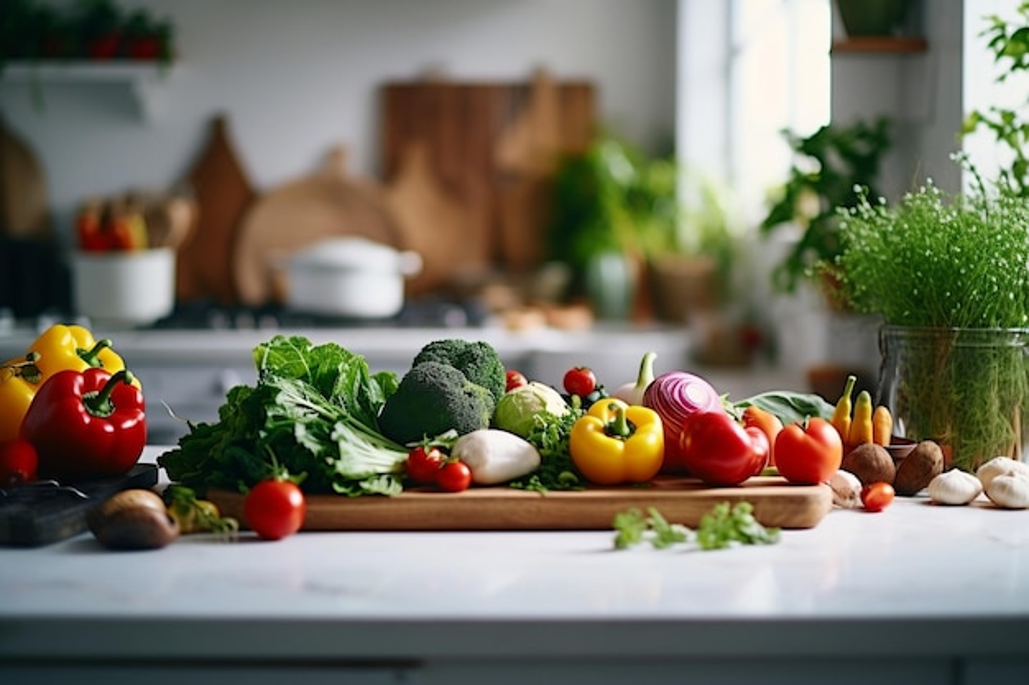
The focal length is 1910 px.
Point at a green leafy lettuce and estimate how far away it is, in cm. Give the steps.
Location: (296, 427)
Edge pixels: (158, 457), (395, 388)
Apparent span = √((395 − 158)² + (457 − 388)²) = 247 px
Real span ≈ 24.8 cm
Distance = focal length × real span ÷ apparent span = 1910 × 24.8 ÷ 247 = 191.8 cm
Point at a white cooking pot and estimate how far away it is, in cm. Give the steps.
Location: (349, 278)
Edge pixels: (286, 283), (419, 270)
Apparent span = √((419 − 286)² + (283 − 270)²) = 134 px
Real span ≈ 27.8 cm
Distance = focal length × real span ÷ apparent span = 1910 × 27.8 ÷ 134 = 396.3 cm
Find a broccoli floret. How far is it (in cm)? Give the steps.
Location: (434, 404)
Edge pixels: (378, 416), (492, 395)
Apparent span = √((492 − 378)² + (416 − 395)²) = 116 px
Real span ≈ 11.9 cm
Distance = focal length × real span ÷ apparent span = 1910 × 11.9 ÷ 116 = 195.9 cm
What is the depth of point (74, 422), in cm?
197.7
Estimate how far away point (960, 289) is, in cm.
205.3
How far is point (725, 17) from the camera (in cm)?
471.5
